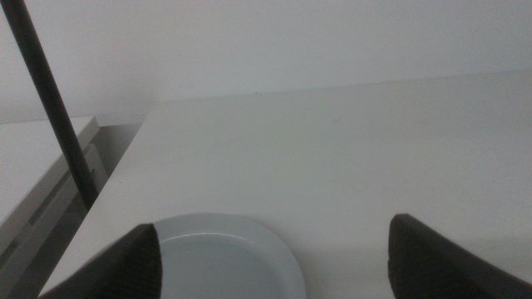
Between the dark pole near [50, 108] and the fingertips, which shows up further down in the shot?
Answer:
the fingertips
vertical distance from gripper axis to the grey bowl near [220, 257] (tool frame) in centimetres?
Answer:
down 13.3 cm
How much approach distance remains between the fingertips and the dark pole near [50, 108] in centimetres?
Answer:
approx. 27.4 cm
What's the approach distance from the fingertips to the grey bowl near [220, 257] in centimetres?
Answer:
approx. 16.5 cm
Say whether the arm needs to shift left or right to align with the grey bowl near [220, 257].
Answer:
left
